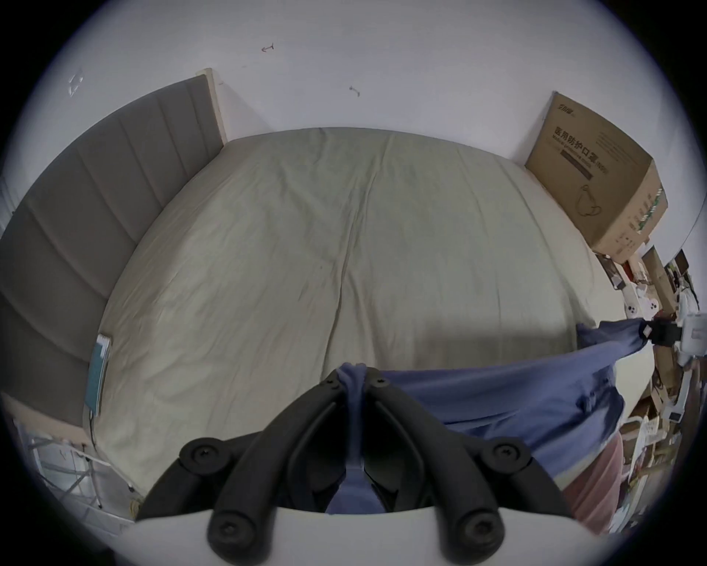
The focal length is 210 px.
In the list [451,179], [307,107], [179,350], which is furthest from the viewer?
[307,107]

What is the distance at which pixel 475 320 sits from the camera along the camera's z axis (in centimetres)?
27.3

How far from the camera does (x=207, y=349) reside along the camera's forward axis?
23.3 centimetres

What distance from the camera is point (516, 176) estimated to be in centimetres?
61.0

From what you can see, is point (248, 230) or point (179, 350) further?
point (248, 230)

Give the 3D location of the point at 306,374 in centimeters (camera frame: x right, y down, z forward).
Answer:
(-5.6, 10.7, 22.7)

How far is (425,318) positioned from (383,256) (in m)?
0.117

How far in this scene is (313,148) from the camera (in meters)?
0.564

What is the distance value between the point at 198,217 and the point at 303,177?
26.8 cm

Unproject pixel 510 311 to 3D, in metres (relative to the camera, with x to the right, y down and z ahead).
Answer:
(0.260, 0.045, 0.283)

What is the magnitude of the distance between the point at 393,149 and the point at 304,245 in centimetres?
49.4

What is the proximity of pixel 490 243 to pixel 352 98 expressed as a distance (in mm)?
748

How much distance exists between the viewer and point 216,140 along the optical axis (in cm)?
59.8

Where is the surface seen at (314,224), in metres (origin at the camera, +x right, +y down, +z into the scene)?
(-0.070, -0.107, 0.362)

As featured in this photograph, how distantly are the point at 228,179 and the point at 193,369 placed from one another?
0.496m

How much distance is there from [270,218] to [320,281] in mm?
181

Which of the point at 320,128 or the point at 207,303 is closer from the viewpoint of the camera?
the point at 207,303

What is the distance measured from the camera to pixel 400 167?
50.2 centimetres

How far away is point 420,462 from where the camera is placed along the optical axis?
0.145 feet

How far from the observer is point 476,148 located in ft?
2.352

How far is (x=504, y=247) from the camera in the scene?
1.187ft

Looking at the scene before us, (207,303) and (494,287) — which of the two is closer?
(207,303)

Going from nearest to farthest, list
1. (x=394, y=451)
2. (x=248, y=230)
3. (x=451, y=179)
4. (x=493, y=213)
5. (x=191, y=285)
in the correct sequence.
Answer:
(x=394, y=451)
(x=191, y=285)
(x=248, y=230)
(x=493, y=213)
(x=451, y=179)
